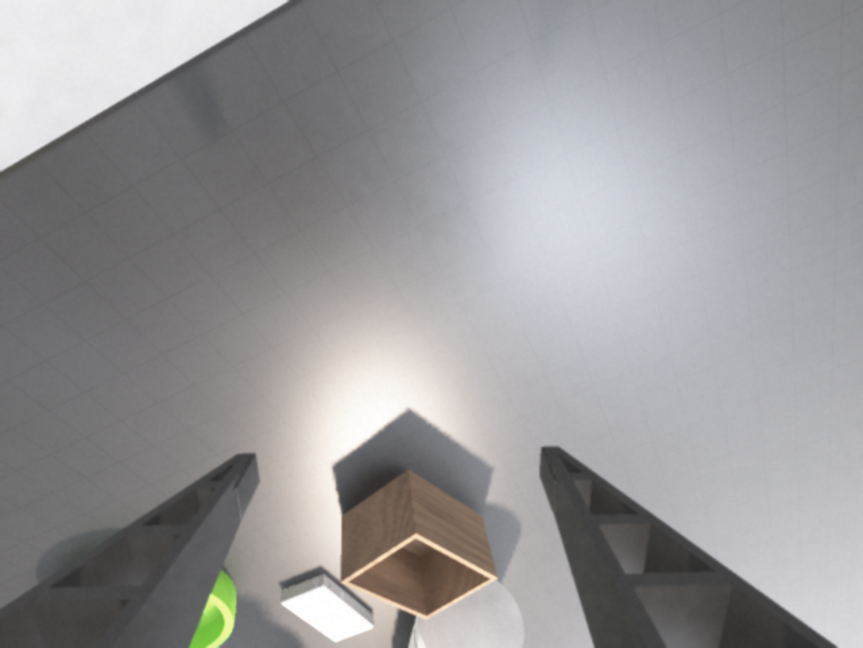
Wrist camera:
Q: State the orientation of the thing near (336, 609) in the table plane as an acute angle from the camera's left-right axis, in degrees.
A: 65
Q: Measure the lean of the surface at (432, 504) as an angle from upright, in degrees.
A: 0
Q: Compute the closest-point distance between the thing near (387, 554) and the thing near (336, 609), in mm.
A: 49
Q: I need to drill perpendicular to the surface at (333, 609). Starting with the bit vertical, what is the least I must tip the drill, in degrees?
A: 0
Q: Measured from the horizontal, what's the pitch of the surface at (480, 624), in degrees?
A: 90
